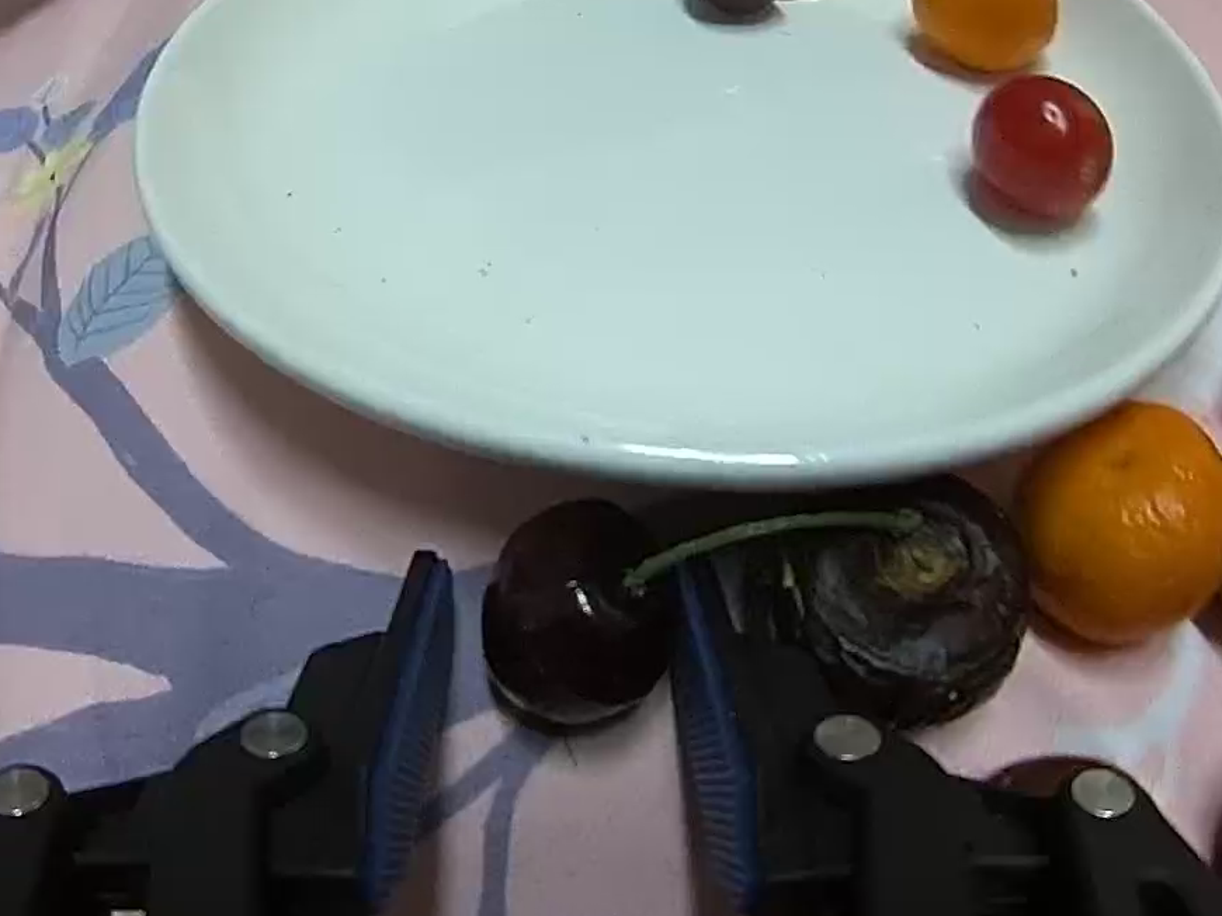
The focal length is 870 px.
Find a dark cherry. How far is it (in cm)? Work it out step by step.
Pixel: (577, 613)
Endpoints: (481, 625), (669, 604)
Span in pixels = √((669 - 481)² + (625 - 604)²) = 189 px
Actual span ≈ 2.5 cm
Depth = focal length × actual span / span in pixels = 870 × 2.5 / 189 = 11.5 cm
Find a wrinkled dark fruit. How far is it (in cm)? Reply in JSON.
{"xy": [912, 609], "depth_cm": 10.4}
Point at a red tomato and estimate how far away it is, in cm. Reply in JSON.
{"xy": [1041, 148], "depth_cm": 14.9}
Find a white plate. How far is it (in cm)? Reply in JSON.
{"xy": [555, 194], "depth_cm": 18.3}
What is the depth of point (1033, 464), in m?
0.12
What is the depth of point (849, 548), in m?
0.11
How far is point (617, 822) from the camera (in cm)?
10.7
